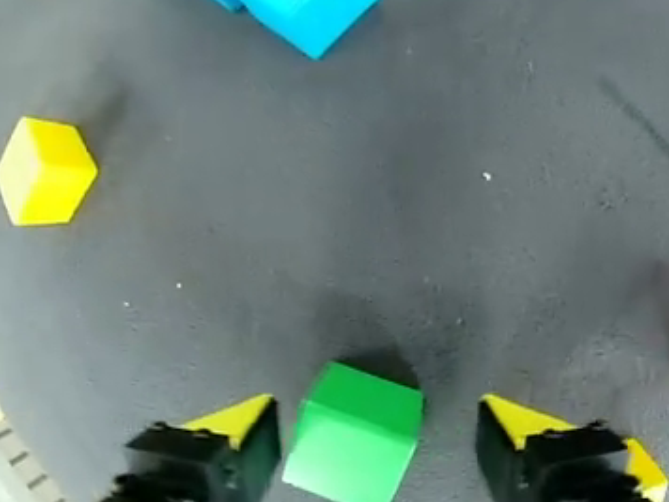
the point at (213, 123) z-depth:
12.3 cm
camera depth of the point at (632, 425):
9.8 cm
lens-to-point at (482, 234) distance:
10.6 cm
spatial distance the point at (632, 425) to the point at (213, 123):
17.6 cm
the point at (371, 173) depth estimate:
11.2 cm
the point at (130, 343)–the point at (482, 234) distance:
13.3 cm
